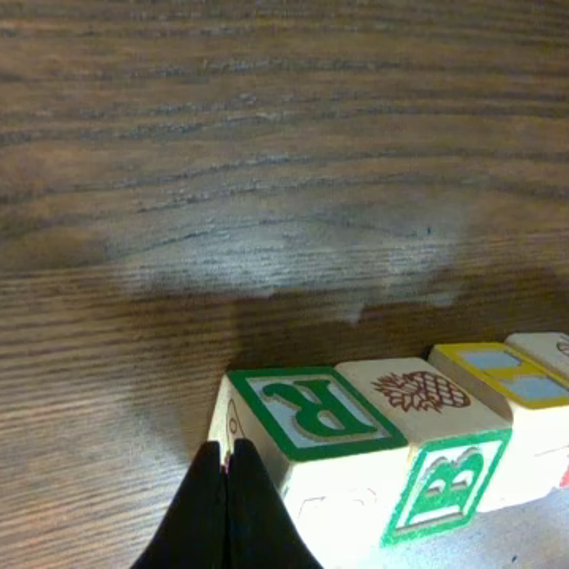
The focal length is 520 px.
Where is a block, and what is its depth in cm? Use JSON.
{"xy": [535, 397], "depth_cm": 12.0}
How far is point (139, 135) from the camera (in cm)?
8.6
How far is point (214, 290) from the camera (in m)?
0.104
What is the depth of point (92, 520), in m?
0.116
